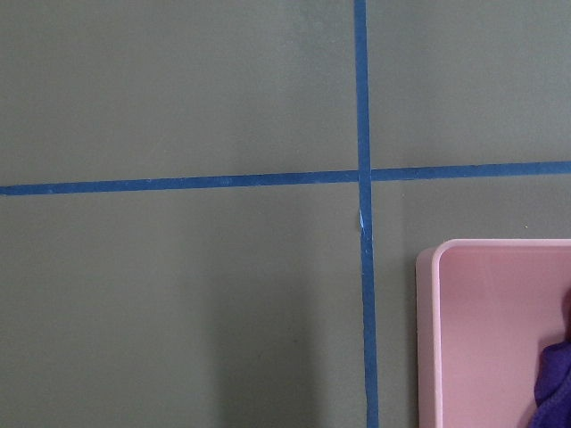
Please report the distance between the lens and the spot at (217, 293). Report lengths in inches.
Close to 14.2in.
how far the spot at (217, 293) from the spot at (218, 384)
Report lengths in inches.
Roughly 3.1in.
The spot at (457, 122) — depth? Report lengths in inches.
Close to 13.5in.
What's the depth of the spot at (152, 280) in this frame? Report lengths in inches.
Somewhere near 14.5in.
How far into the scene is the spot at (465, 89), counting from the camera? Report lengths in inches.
Approximately 13.5in.
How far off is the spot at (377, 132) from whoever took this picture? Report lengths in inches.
13.8in, roughly.
